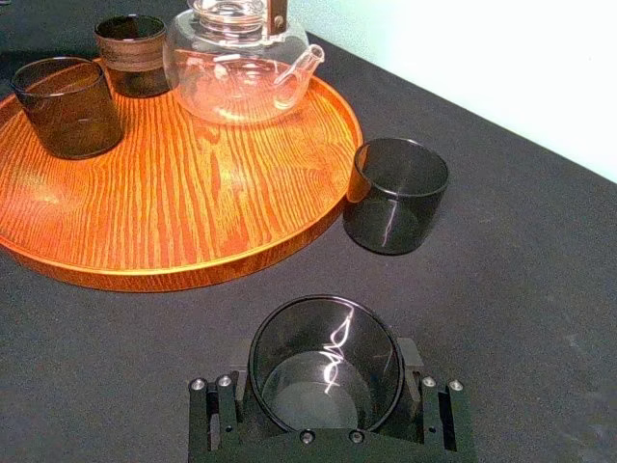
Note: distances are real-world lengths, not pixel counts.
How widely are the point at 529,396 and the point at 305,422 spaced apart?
0.128 m

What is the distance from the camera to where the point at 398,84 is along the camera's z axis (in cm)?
45.6

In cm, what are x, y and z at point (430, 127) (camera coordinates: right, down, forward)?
(12.5, -11.4, 39.5)

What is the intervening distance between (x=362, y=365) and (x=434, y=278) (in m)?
0.101

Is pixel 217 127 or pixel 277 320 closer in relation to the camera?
pixel 277 320

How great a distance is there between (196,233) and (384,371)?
0.164 metres

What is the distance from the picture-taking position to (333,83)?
0.449 meters

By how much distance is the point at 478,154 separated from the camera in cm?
36.8

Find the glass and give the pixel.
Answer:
(327,387)

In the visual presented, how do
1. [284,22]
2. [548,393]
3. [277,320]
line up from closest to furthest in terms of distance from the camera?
[277,320]
[548,393]
[284,22]

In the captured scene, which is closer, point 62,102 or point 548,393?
point 548,393

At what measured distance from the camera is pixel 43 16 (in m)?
0.529

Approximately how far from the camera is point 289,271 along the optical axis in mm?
259

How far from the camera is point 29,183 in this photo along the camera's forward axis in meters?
0.295

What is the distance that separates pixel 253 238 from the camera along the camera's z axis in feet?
0.895

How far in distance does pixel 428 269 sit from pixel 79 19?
59.0 cm

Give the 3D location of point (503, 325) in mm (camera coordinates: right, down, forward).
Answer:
(123, 56, 241)

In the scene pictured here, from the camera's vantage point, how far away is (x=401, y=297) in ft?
0.824
